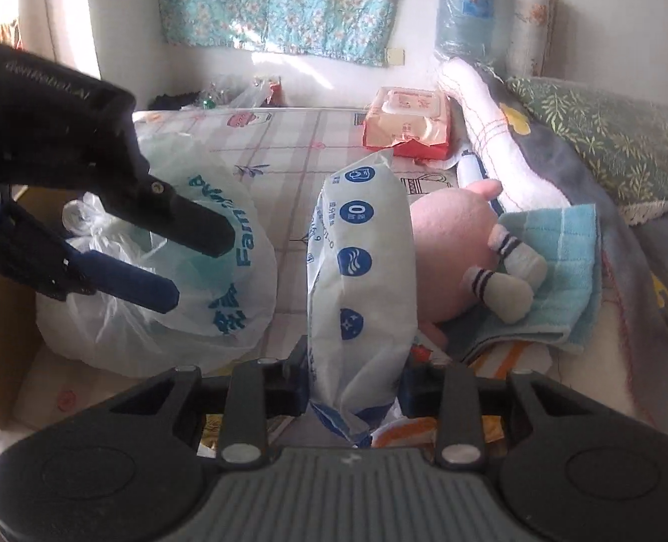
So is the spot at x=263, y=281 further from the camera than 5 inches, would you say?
Yes
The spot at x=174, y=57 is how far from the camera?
About 169.8 centimeters
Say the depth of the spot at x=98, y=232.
About 22.8 centimeters
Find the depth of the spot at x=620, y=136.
About 33.5 centimeters
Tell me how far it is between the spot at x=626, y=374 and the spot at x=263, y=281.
About 27.8 centimeters
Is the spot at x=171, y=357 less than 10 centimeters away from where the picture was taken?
No
